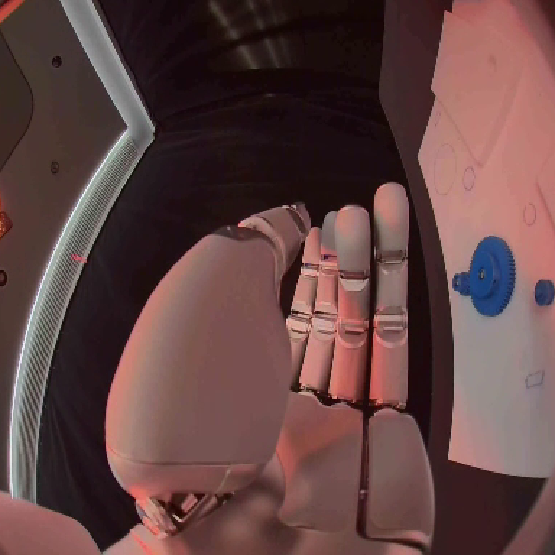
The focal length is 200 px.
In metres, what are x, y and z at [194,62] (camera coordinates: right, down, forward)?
(-0.523, -1.154, 0.929)

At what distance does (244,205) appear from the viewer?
0.811 metres

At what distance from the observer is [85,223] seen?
895mm

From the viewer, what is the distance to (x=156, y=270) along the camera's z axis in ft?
2.603

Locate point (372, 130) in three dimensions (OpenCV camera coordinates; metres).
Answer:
(0.484, -0.579, 0.821)

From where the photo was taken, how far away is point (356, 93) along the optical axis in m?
0.908

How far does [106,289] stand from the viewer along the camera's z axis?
82.2 cm

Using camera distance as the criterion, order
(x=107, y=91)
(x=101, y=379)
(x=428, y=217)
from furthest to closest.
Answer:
(x=107, y=91)
(x=101, y=379)
(x=428, y=217)

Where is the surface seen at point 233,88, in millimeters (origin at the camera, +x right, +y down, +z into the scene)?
(-272, -1011, 1058)

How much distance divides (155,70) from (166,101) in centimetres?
23.4

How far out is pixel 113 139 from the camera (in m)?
0.998

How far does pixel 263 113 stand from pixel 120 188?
3.591ft

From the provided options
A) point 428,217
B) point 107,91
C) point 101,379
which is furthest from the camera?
point 107,91

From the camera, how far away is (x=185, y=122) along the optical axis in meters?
1.200

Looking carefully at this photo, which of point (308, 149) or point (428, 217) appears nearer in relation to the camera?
point (428, 217)

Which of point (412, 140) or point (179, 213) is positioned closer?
point (412, 140)

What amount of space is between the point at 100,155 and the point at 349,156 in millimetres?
1606

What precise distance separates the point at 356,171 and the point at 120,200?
4.832 ft

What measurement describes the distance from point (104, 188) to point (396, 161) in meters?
1.762

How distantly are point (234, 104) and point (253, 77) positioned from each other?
0.207m

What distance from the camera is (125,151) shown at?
107.3 centimetres

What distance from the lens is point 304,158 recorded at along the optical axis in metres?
0.836

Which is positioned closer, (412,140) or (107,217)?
(412,140)
